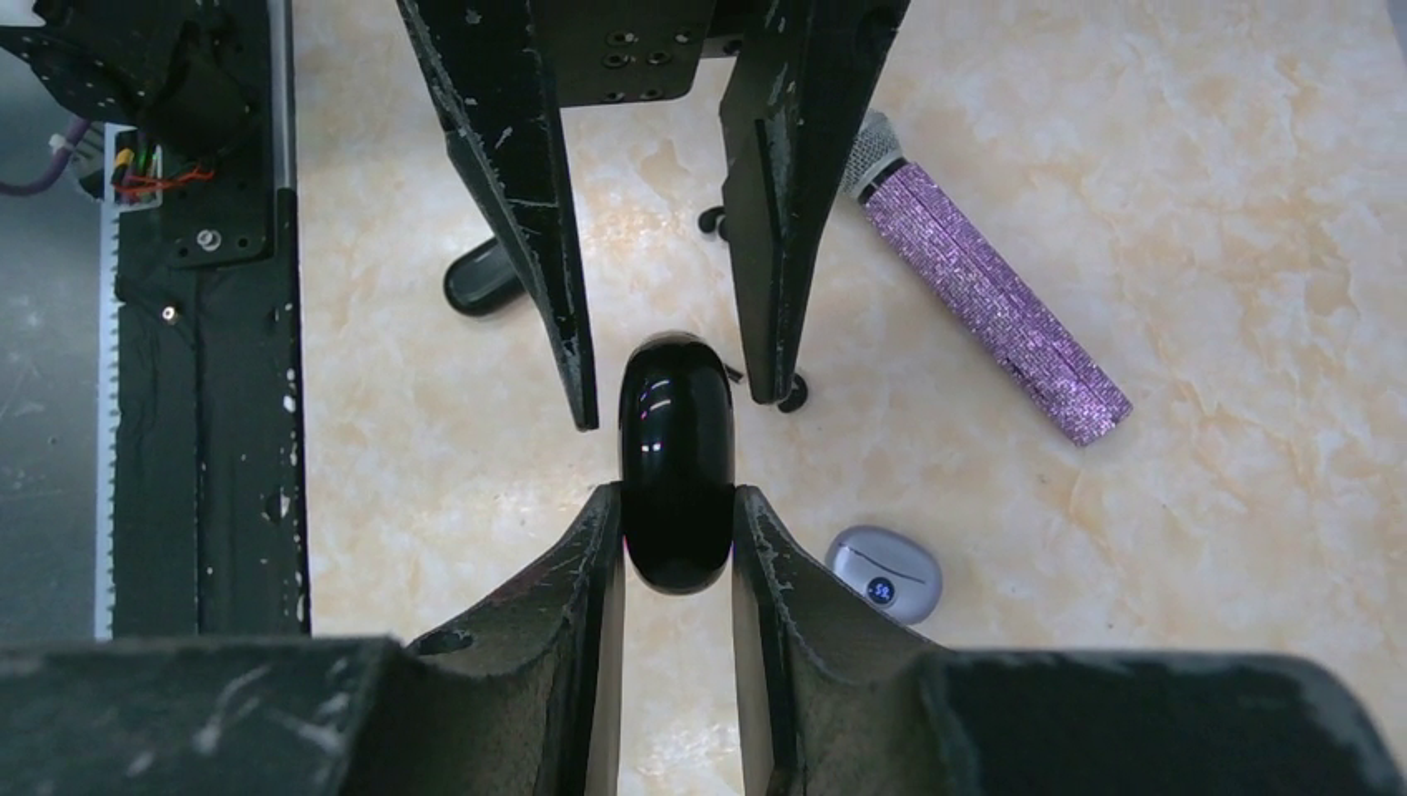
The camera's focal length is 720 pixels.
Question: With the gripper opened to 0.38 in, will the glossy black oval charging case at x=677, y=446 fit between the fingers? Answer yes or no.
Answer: No.

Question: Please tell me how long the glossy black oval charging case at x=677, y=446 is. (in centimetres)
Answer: 5.1 cm.

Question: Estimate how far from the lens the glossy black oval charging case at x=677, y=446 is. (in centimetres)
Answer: 13.4 cm.

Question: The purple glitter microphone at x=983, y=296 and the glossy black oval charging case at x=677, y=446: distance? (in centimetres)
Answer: 30.9 cm.

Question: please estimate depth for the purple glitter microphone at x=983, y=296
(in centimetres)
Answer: 39.1 cm.

